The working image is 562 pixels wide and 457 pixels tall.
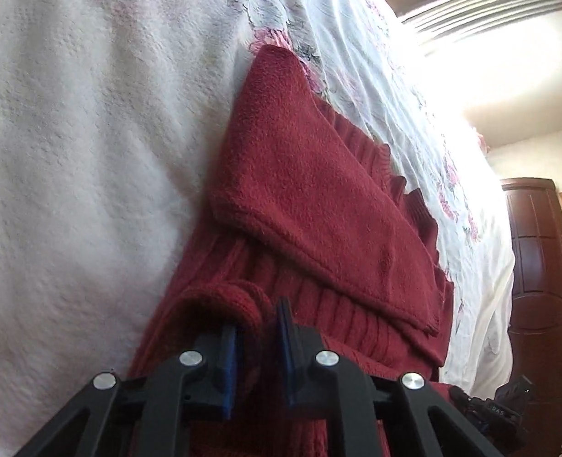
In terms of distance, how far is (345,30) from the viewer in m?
0.49

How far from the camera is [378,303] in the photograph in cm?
25.0

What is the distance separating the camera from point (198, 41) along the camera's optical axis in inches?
6.99

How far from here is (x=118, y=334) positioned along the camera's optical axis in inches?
4.23

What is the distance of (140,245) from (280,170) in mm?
105

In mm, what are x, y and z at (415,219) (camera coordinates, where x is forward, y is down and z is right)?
(391, -15, 204)

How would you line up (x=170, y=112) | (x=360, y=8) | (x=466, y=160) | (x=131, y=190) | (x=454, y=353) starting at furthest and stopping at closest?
1. (x=466, y=160)
2. (x=360, y=8)
3. (x=454, y=353)
4. (x=170, y=112)
5. (x=131, y=190)

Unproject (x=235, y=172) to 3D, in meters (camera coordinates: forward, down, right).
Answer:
(0.157, -0.032, -0.026)

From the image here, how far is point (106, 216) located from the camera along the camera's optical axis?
116mm

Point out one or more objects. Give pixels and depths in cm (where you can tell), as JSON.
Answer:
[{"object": "dark wooden panel", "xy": [540, 281]}, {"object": "white flowered bedspread", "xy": [28, 167], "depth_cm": 8.8}, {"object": "dark red knit sweater", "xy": [325, 194], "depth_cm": 22.5}]

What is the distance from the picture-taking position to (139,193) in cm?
13.1

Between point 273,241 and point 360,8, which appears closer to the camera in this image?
point 273,241

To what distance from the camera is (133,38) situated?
0.449ft

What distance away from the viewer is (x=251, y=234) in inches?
6.37

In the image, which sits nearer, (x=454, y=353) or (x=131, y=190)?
(x=131, y=190)

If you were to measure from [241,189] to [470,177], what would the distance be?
46.72 inches

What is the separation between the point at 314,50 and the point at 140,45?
0.837 ft

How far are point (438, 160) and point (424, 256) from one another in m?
0.46
